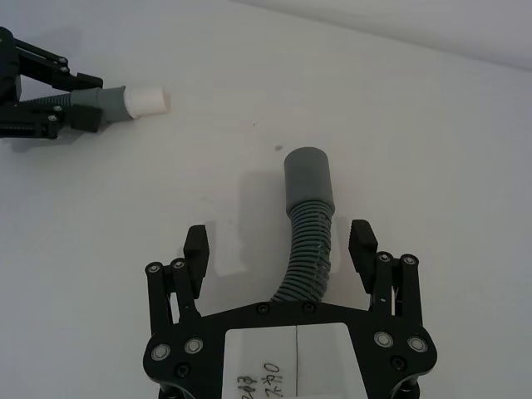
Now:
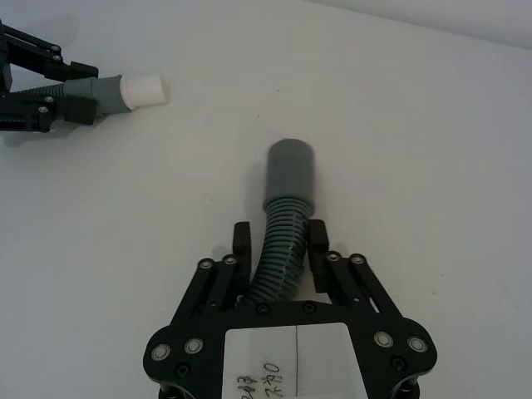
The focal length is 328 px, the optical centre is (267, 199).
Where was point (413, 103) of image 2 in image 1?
[397, 114]
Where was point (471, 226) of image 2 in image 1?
[449, 226]
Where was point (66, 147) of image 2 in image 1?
[72, 153]
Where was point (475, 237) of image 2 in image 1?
[452, 236]
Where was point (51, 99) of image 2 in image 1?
[60, 108]
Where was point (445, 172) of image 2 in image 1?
[426, 177]
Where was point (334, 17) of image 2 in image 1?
[324, 33]
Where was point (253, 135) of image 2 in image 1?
[249, 143]
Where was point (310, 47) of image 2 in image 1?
[302, 61]
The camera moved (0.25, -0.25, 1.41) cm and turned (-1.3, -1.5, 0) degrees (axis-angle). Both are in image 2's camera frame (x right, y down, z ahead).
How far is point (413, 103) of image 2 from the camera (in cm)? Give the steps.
In image 1: (397, 114)
Lens distortion: small
With the camera's turn undone = (397, 114) rotated by (1.3, 1.5, 0) degrees = (408, 105)
Shift in x = 408 - 413 = -5 px, too small to triangulate
Estimated depth ~ 20.3 cm
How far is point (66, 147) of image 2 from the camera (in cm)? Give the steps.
In image 1: (72, 153)
Lens distortion: small
With the camera's turn undone = (72, 153) rotated by (1.3, 1.5, 0) degrees = (83, 146)
Shift in x = 83 - 66 = 17 px
Pixels from centre = 83 - 267 = -184 px
Depth = (focal length * move right - pixels from centre * move ahead) / shift = (328 * 0.25 - (-184) * 1.41) / 17 = (82 - (-259.44)) / 17 = 341.44 / 17 = 20.1 cm
